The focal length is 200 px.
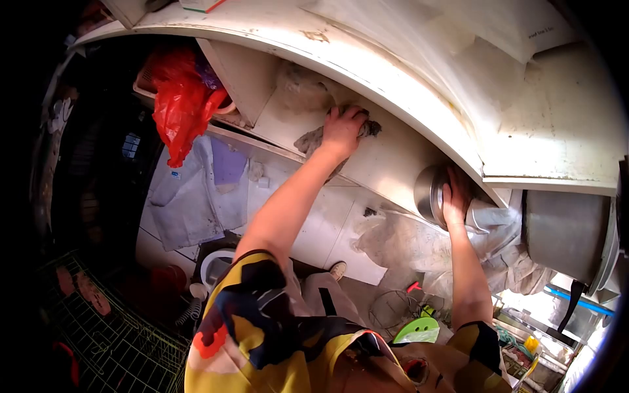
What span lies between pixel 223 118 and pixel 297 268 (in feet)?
3.383

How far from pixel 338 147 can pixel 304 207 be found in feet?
0.453

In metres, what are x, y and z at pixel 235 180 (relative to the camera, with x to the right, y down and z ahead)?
(-0.526, -0.144, 1.088)

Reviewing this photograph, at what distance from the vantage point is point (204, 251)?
1088 millimetres

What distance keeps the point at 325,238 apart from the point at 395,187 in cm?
77.7

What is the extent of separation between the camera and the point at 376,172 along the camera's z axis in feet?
1.753

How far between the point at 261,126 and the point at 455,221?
54.2 cm

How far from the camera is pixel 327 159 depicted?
1.192 feet

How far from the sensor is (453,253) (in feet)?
1.292

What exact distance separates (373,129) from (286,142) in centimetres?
21.4

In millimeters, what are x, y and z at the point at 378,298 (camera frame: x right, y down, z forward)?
(385, 678, 1324)

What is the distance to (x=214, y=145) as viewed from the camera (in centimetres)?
101.7

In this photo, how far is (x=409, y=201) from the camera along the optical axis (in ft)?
1.832

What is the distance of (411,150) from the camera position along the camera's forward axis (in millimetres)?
536

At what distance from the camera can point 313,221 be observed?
124.6 centimetres

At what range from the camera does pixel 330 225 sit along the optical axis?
4.120 ft

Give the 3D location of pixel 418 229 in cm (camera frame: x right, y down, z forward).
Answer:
(31.0, 8.1, 62.3)
